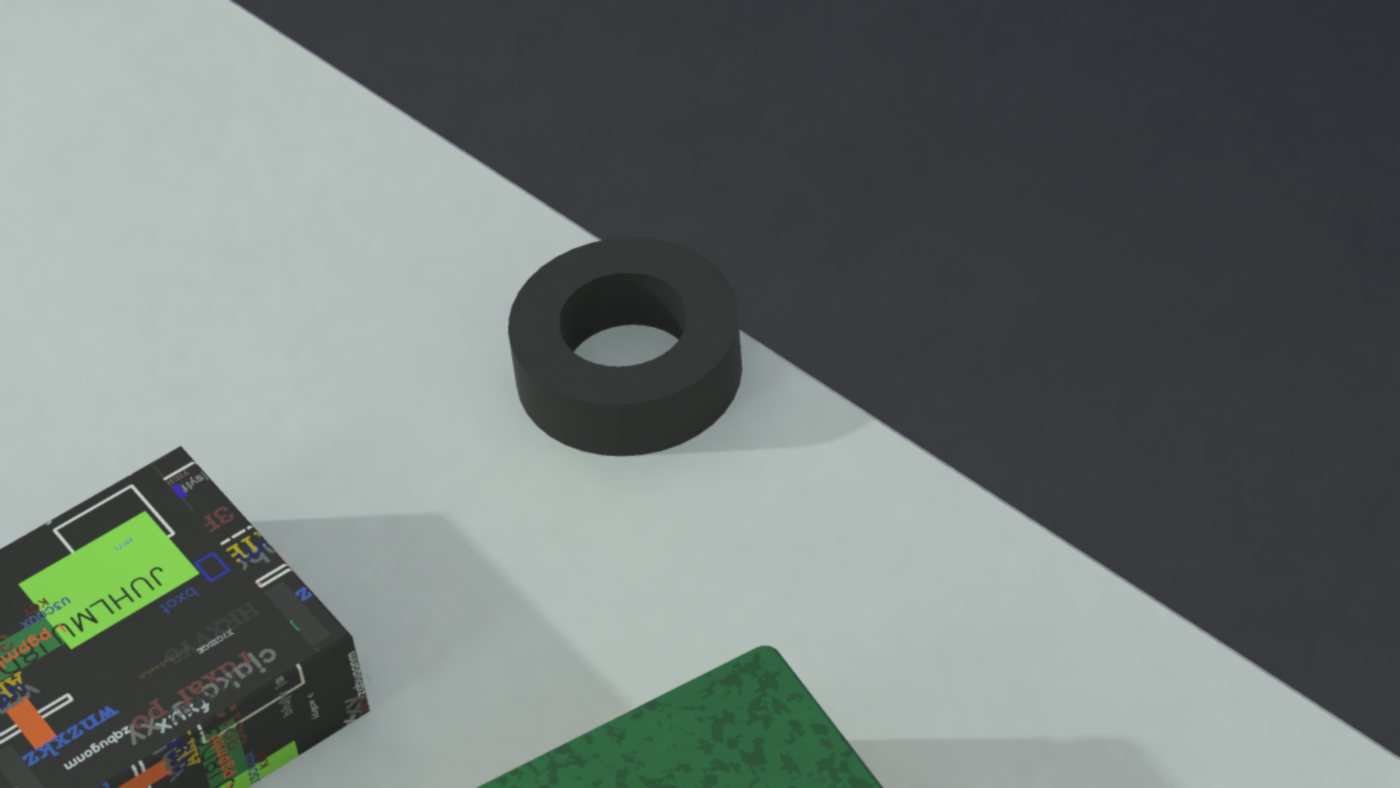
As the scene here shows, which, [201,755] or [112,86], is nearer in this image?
[201,755]

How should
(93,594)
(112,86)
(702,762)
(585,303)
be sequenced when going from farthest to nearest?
(112,86)
(585,303)
(93,594)
(702,762)

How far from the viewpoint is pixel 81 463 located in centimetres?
76.3

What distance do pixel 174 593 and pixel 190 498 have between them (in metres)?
0.028

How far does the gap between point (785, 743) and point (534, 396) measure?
14.1cm

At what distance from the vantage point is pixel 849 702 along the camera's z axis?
699 millimetres

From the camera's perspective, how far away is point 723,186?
2033 millimetres

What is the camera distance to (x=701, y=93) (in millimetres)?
2096

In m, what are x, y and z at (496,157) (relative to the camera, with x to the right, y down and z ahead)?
(-0.137, -0.159, 2.065)

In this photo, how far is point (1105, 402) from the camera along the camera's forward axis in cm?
188.4

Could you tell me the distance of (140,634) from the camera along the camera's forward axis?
2.256 ft

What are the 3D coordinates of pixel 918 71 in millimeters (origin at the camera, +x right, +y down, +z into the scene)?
(149, -220, 2098)

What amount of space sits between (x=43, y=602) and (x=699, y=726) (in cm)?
15.6

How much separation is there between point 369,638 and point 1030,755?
0.157 meters

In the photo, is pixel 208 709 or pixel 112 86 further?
pixel 112 86

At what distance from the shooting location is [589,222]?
201.8 cm

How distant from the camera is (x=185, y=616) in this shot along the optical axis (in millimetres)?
690

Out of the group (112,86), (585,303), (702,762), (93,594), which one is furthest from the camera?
(112,86)

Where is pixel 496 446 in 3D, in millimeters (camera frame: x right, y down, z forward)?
(-50, 13, 759)

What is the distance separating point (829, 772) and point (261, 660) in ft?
0.431

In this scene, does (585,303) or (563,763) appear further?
(585,303)

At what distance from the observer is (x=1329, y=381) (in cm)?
188.4

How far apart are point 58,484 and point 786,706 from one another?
0.210 meters
